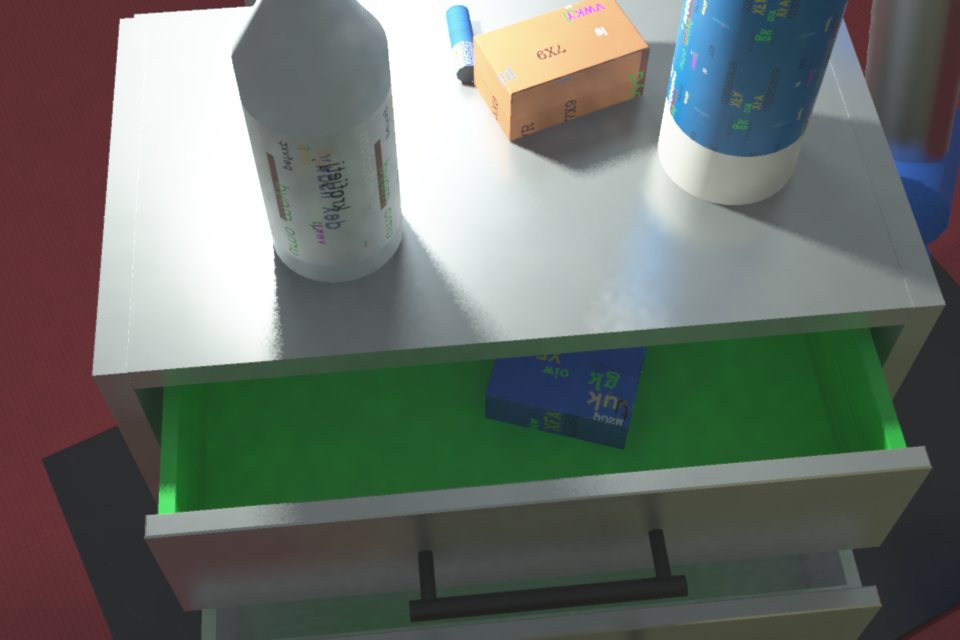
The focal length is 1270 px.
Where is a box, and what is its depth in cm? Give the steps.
Pixel: (559, 66)
Opposite edges: (480, 92), (641, 36)
Apparent size = sqrt((641 - 480)^2 + (92 - 36)^2) = 170 px
Physical size: about 9.4 cm
Depth = focal length * physical size / apparent size = 1270 * 9.4 / 170 = 70.2 cm
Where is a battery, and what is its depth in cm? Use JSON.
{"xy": [461, 41], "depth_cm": 73.3}
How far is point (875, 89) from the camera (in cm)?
103.3
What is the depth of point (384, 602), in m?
0.81
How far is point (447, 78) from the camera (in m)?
0.74
